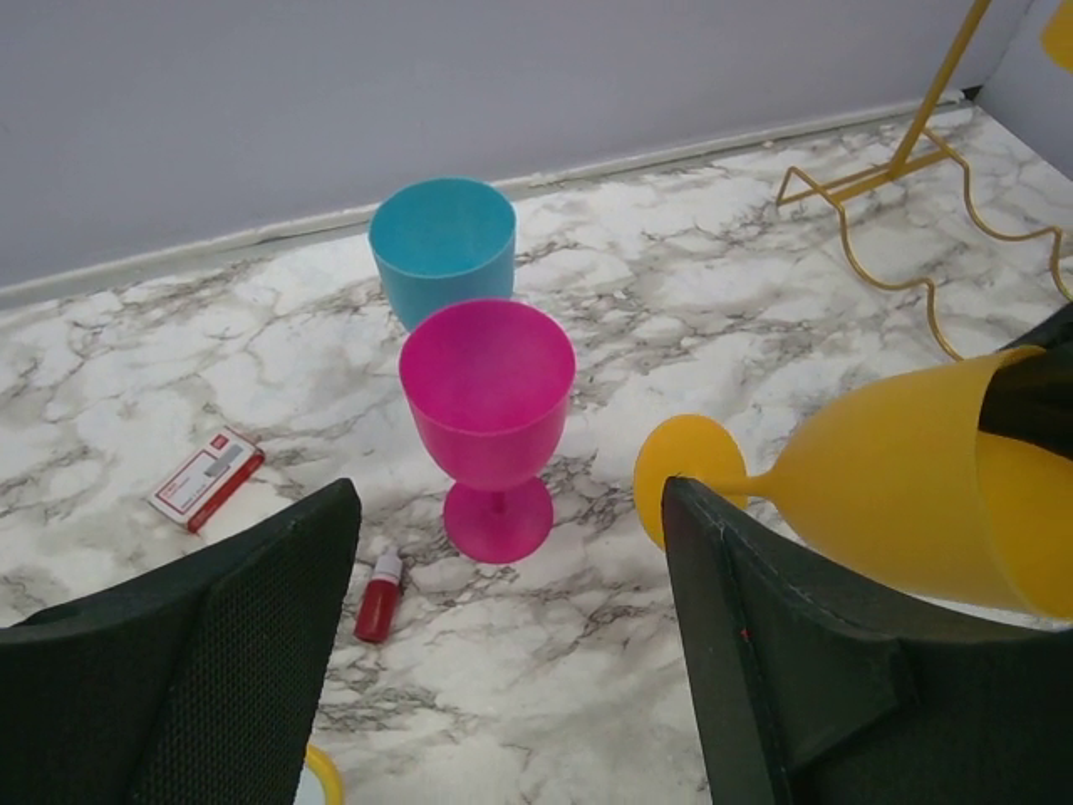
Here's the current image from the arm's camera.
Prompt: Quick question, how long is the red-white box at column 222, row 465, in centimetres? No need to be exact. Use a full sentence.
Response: Measured end to end, the red-white box at column 222, row 465 is approximately 7 centimetres.

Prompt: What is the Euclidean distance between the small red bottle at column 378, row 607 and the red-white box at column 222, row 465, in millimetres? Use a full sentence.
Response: The straight-line distance between the small red bottle at column 378, row 607 and the red-white box at column 222, row 465 is 155 millimetres.

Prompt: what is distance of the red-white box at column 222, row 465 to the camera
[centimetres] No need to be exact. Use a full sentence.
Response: Looking through the camera, the red-white box at column 222, row 465 is about 45 centimetres away.

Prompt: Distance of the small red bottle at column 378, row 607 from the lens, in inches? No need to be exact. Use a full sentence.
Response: The estimated depth of the small red bottle at column 378, row 607 from the camera is 15 inches.

